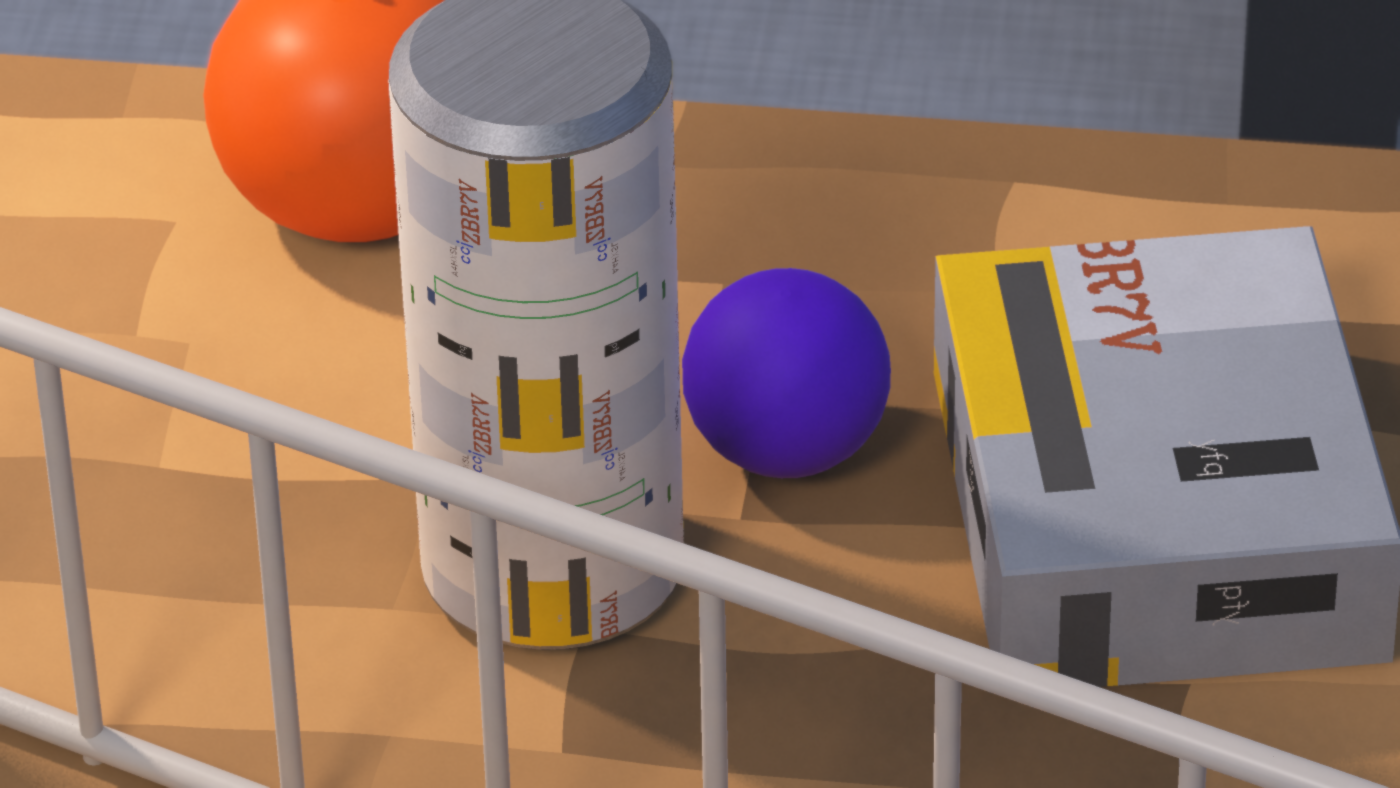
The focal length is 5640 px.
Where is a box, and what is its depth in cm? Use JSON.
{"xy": [1165, 458], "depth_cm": 111.3}
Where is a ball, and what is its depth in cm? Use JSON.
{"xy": [786, 373], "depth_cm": 113.1}
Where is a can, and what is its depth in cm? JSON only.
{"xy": [541, 294], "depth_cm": 105.6}
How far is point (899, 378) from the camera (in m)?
1.183
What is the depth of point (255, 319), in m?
1.201
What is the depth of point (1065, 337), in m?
1.141
